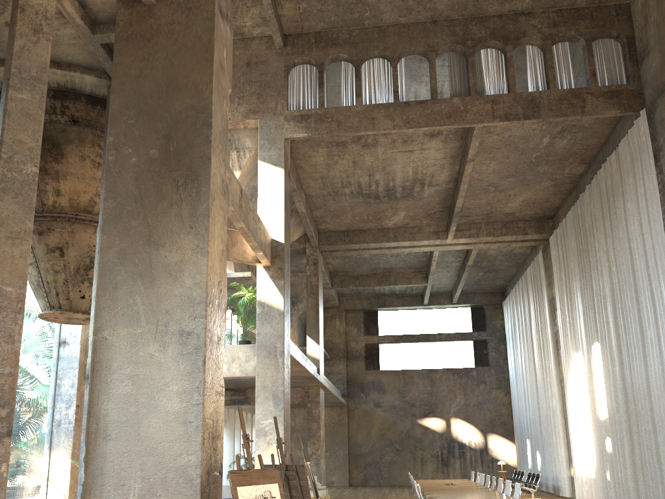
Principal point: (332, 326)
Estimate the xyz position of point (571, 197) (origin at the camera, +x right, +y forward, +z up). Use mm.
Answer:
(7369, 17574, 3986)

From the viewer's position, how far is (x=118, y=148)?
5719mm

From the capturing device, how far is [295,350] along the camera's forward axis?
1515cm

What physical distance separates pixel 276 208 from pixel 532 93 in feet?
20.6

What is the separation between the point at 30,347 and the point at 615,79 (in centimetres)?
4690

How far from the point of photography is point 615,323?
14036 mm

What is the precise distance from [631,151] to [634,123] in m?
0.58

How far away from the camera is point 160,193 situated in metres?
5.56

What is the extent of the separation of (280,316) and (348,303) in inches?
672

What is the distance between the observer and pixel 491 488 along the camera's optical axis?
13.4m

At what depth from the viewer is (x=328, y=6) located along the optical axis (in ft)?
42.5

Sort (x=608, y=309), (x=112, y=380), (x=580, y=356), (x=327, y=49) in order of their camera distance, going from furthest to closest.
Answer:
(x=580, y=356)
(x=608, y=309)
(x=327, y=49)
(x=112, y=380)

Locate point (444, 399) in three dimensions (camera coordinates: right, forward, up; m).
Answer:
(5.50, 28.04, -3.59)

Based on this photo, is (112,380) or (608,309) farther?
(608,309)

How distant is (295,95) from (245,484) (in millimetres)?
11193

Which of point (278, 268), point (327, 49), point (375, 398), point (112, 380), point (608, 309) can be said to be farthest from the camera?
point (375, 398)

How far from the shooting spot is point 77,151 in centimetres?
766

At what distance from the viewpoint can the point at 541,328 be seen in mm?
21042

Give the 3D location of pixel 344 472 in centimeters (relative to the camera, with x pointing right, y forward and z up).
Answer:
(58, 2750, -703)

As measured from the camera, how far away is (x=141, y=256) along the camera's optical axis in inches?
214

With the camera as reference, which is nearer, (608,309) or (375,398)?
(608,309)

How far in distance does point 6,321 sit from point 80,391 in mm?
8454

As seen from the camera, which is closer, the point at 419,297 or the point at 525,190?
the point at 525,190
